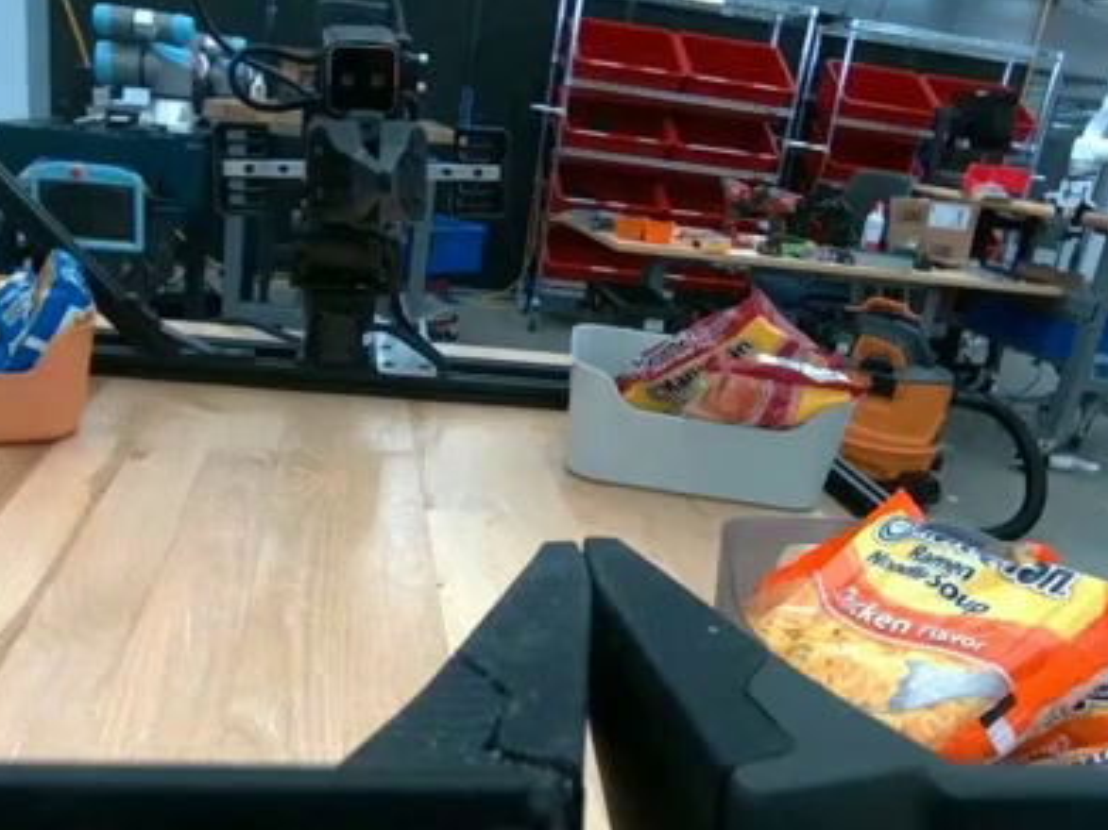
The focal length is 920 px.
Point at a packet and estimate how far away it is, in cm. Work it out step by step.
Location: (956, 638)
Edges: (789, 566), (1081, 691)
Size in pixels = √((1081 − 789)² + (691 − 566)²) = 318 px
Actual size ≈ 11.3 cm
Distance = focal length × actual size / size in pixels = 920 × 11.3 / 318 = 32.7 cm
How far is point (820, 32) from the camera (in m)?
4.51
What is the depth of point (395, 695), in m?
0.39
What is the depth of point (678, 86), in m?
4.41
